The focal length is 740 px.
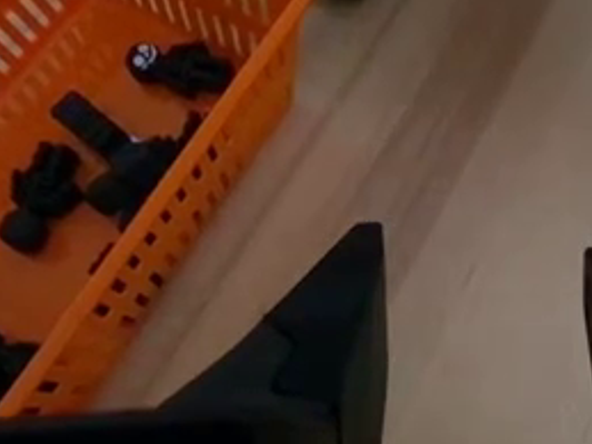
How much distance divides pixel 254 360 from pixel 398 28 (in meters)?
0.21

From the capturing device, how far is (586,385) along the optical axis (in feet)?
0.69

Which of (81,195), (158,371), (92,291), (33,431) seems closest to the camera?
(33,431)

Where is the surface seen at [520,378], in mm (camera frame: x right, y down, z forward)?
(66, 47, 215)

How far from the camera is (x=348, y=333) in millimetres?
77

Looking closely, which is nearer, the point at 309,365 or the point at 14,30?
the point at 309,365

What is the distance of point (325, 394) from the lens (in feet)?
0.21

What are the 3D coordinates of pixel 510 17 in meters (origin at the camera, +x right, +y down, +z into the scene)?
(0.078, -0.074, 0.256)

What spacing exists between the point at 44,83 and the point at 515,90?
0.16 metres

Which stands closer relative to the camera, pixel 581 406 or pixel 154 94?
pixel 581 406

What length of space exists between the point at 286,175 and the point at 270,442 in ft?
0.70

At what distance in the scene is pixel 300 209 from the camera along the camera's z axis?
24.6 cm

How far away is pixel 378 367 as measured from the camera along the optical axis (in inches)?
2.77

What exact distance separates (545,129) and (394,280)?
73mm

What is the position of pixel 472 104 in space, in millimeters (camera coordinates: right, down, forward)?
(61, -40, 247)

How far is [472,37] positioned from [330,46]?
2.01 inches

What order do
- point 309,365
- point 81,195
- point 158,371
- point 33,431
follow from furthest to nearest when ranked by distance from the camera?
point 81,195 → point 158,371 → point 309,365 → point 33,431

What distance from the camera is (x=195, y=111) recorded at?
0.25m

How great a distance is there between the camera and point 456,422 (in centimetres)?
21.5

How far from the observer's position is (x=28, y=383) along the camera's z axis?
0.593 ft

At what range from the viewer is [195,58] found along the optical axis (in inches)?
10.19

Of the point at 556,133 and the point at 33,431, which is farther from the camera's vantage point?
the point at 556,133

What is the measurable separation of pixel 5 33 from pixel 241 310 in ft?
0.41
